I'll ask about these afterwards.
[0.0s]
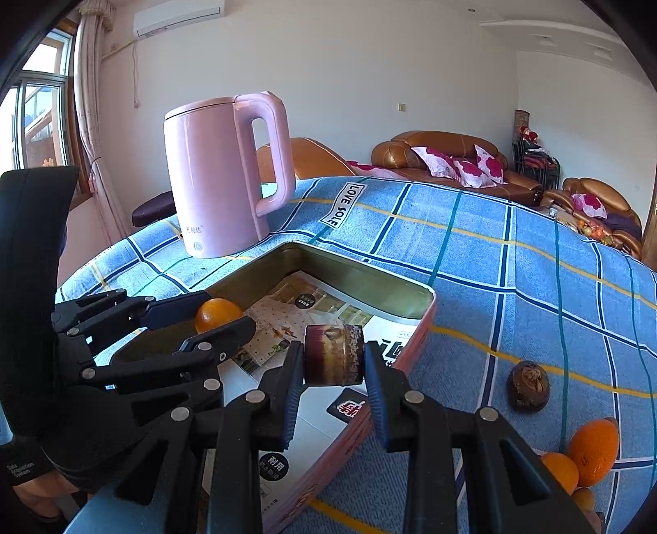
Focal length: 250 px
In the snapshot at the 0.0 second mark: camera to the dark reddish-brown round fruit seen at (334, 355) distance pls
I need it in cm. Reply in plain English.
11.4 centimetres or so.
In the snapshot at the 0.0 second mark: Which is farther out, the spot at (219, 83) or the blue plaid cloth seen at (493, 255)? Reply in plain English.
Farther: the spot at (219, 83)
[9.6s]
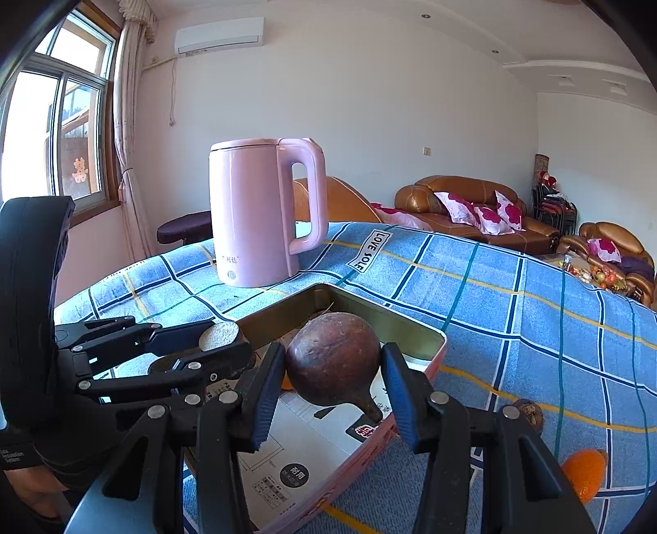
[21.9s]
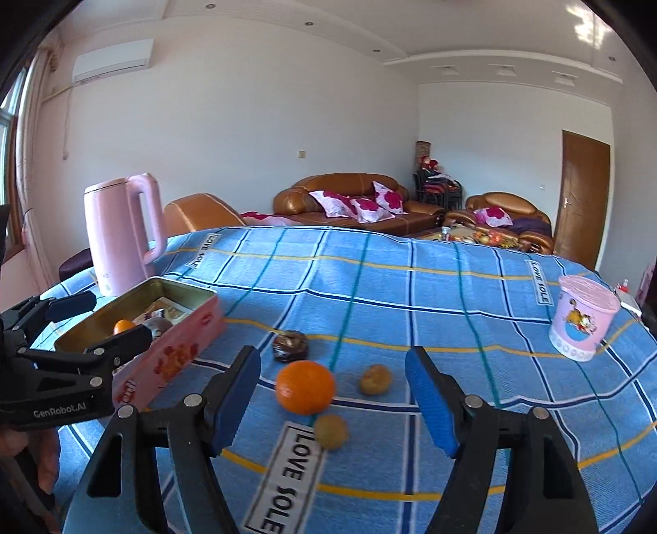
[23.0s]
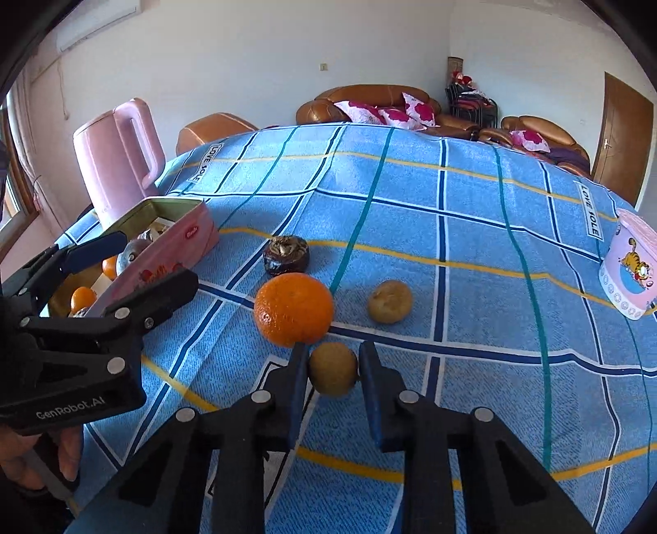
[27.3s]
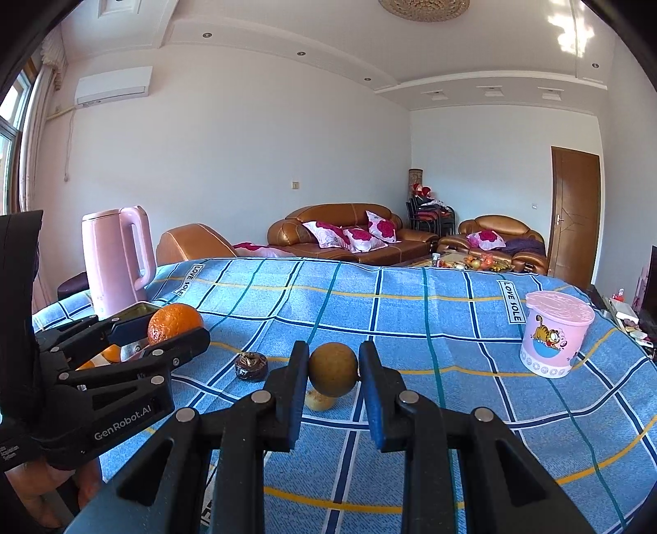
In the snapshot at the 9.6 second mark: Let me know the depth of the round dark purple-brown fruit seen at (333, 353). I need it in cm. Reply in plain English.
The camera is 10.5 centimetres from the round dark purple-brown fruit seen at (333, 353).
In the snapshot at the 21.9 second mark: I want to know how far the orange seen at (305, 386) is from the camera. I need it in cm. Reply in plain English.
17.5 centimetres.
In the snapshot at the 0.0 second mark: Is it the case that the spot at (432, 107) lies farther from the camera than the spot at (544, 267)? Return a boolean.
true
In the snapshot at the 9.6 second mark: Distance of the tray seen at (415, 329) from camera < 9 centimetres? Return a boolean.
false
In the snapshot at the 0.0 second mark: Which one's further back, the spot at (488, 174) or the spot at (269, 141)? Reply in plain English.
The spot at (488, 174) lies farther out.
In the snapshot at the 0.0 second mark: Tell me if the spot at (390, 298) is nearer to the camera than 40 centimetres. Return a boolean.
true
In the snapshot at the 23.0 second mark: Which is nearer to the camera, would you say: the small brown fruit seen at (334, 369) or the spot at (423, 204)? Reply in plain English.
The small brown fruit seen at (334, 369) sits closer.
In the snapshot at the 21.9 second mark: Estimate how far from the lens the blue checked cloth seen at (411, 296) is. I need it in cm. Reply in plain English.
Maybe 34.1 centimetres.
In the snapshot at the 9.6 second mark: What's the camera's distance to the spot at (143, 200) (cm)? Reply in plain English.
About 172.3 centimetres from the camera.
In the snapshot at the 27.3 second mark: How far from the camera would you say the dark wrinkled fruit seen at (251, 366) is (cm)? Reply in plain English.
Maybe 25.0 centimetres.
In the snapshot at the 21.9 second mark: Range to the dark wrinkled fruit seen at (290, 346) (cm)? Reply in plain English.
The camera is 23.5 centimetres from the dark wrinkled fruit seen at (290, 346).
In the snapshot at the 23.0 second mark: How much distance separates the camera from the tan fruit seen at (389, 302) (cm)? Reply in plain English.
Looks like 14.6 centimetres.
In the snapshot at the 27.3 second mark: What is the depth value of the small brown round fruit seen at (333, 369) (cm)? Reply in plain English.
10.8 centimetres from the camera.
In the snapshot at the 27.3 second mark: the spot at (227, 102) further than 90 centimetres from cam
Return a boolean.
true
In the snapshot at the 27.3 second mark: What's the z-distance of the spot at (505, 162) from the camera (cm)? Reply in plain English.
The spot at (505, 162) sits about 295.8 centimetres away.
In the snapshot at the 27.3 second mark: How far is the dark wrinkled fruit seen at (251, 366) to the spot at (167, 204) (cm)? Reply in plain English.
approx 233.0 centimetres
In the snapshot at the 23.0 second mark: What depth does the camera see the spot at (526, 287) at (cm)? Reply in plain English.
That's 15.8 centimetres.
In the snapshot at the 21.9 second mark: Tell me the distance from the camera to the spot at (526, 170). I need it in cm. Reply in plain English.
269.8 centimetres.
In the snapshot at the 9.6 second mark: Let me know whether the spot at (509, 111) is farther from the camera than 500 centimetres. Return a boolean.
false
